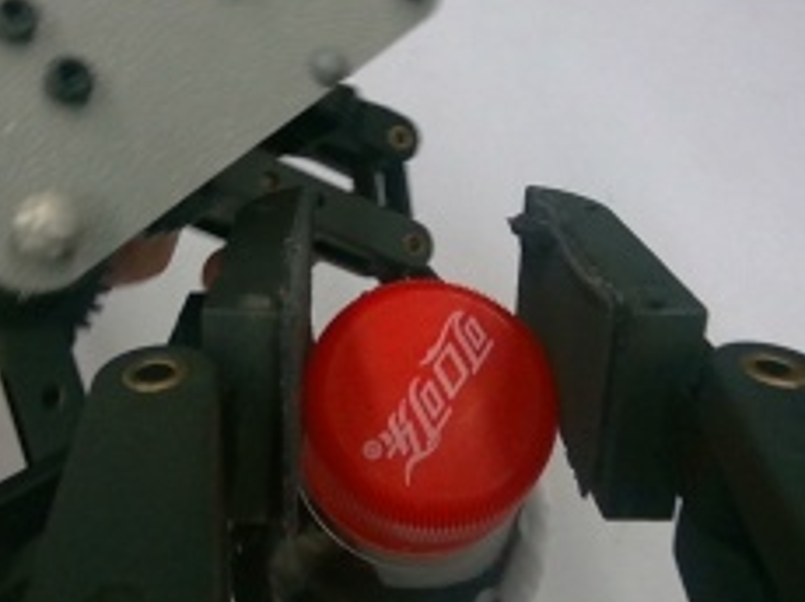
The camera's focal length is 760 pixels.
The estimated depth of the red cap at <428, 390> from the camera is 7.7 centimetres.
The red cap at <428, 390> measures 3.0 centimetres across.
